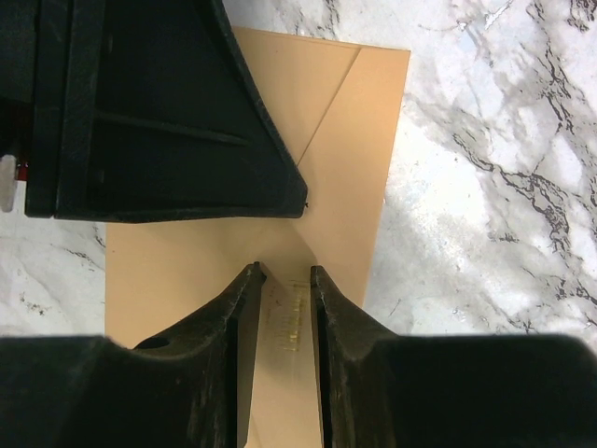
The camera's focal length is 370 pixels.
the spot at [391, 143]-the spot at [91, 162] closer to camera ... spot at [91, 162]
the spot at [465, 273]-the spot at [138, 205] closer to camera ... spot at [138, 205]
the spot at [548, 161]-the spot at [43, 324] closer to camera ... spot at [548, 161]
